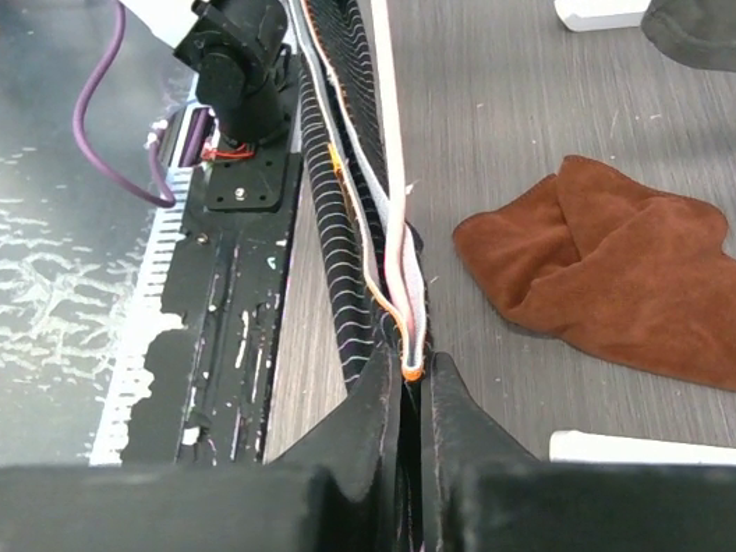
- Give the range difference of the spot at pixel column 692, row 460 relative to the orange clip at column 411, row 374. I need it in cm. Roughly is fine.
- 25 cm
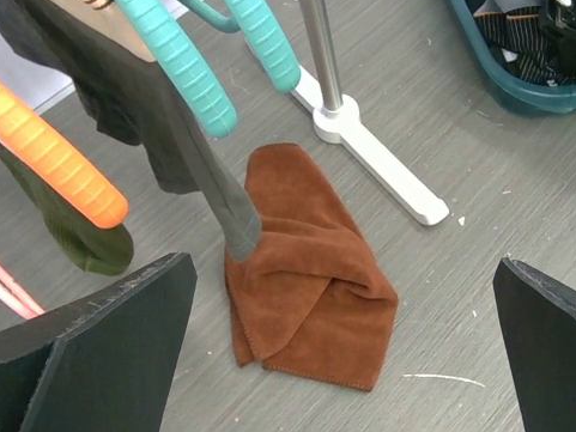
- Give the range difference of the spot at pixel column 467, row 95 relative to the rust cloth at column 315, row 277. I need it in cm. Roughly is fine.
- 12 cm
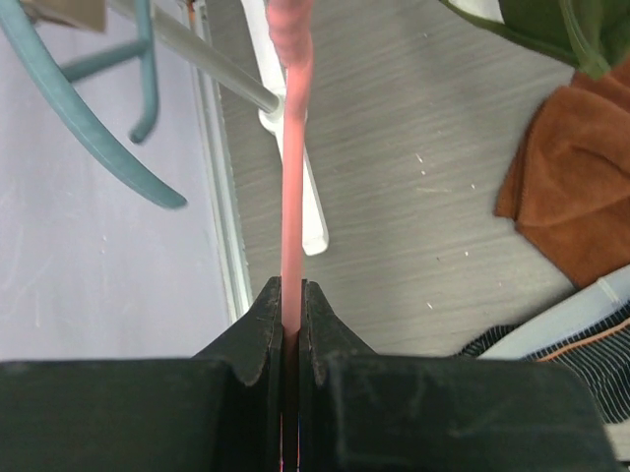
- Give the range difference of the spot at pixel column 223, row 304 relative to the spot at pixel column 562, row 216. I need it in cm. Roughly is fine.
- 19 cm
